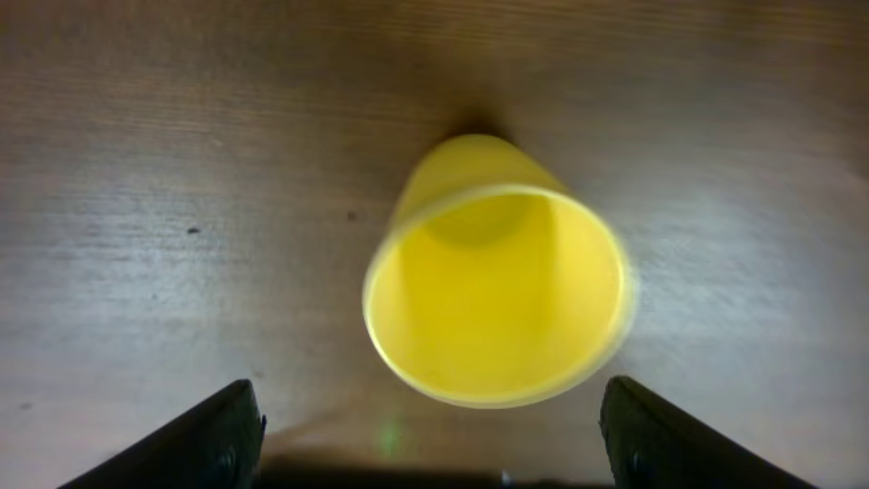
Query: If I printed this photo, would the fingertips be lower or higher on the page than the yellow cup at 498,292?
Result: lower
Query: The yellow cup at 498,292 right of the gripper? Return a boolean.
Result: true
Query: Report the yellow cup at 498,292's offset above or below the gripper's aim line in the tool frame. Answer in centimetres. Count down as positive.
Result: 2.5
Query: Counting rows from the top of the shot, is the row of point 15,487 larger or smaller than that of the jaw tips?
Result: larger
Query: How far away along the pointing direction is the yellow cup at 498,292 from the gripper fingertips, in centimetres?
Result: 8.4
